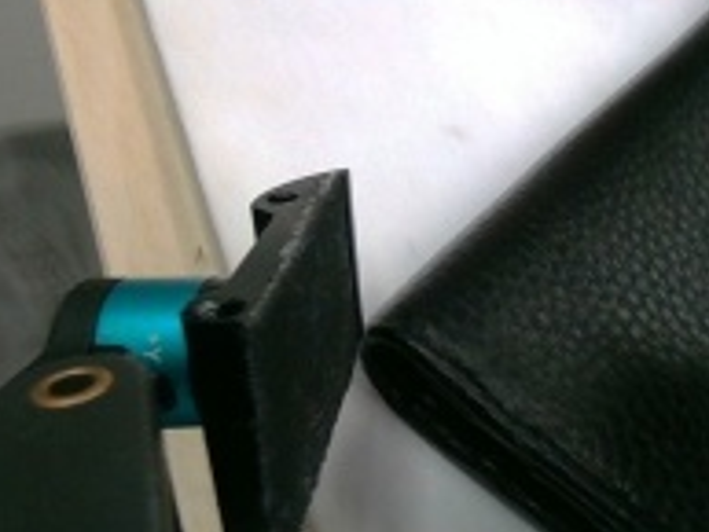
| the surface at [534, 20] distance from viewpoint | 6.7 inches |
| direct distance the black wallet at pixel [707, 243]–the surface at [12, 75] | 38.8 inches |
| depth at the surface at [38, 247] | 10.0 inches |
